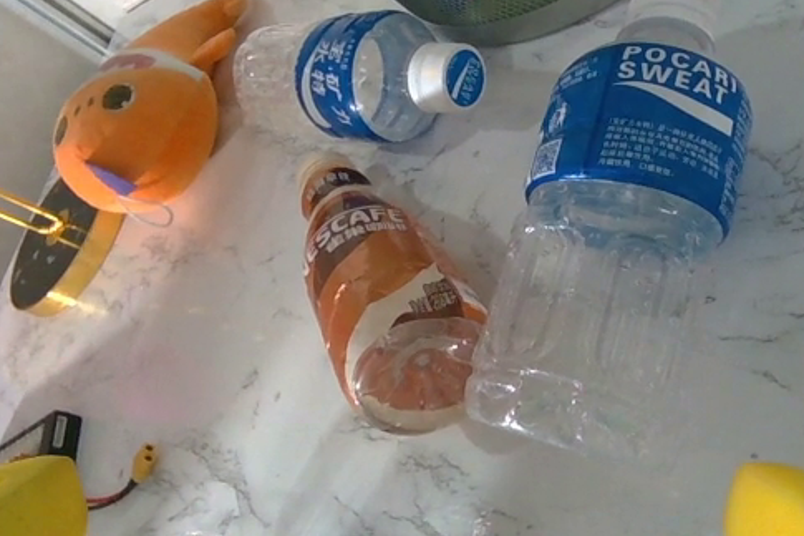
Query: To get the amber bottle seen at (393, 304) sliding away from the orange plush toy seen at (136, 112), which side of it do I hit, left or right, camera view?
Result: Left
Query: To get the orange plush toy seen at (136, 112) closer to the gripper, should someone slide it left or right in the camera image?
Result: Right
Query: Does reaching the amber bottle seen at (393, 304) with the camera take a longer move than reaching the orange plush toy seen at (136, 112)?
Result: No
